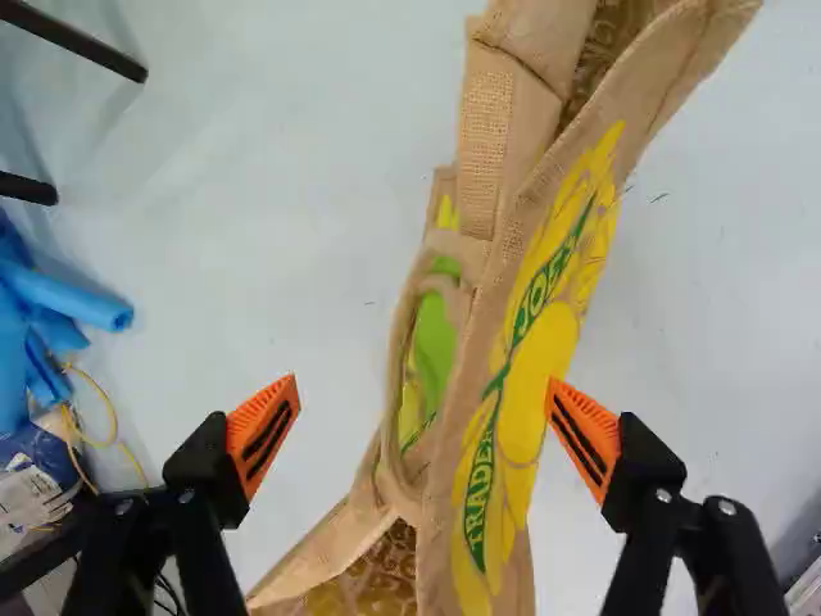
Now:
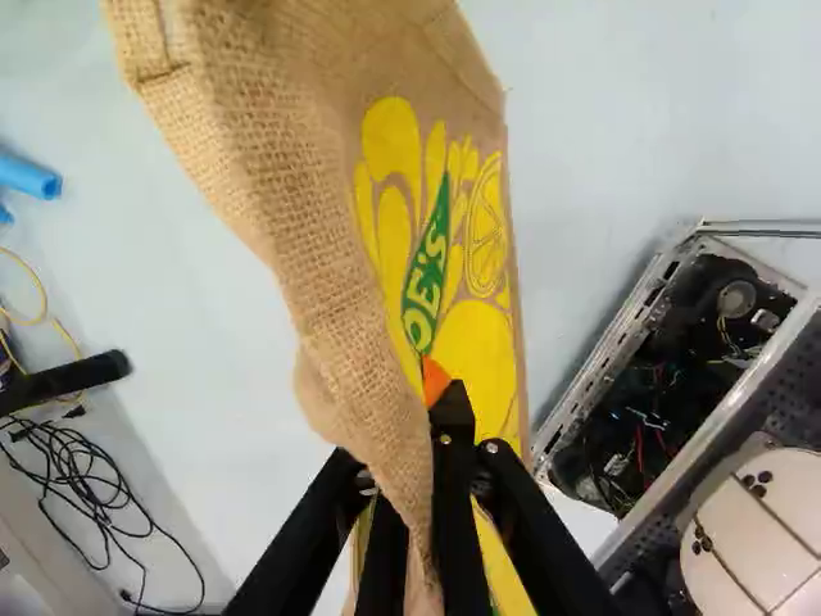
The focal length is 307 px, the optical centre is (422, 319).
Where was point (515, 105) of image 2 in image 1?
[671, 216]
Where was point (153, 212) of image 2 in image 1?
[220, 345]
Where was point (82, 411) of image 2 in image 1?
hidden
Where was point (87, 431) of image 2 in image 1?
hidden
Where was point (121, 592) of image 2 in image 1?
out of view
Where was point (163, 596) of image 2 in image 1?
out of view
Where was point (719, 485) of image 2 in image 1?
out of view
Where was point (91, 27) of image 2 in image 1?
[160, 157]
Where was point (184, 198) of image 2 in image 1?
[251, 332]
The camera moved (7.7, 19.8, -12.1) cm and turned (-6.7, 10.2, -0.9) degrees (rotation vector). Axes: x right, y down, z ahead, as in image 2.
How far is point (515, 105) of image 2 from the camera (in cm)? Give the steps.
Match in image 1: (671, 216)
Lens distortion: small
With the camera's turn undone = (671, 216) rotated by (6.7, -10.2, 0.9) degrees = (601, 192)
Disparity in y = 192 − 105 = 87 px
Pixels from centre = 192 − 319 = -127 px
Depth = (focal length × move down − pixels from centre × move ahead) ÷ disparity = (307 × 19.8 − (-127) × (-12.1)) ÷ 87 = (6078.6 − 1536.7) ÷ 87 = 4541.9 ÷ 87 = 52.2 cm
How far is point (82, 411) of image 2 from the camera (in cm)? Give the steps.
Match in image 1: hidden, so can't triangulate
Depth ≈ 76.6 cm
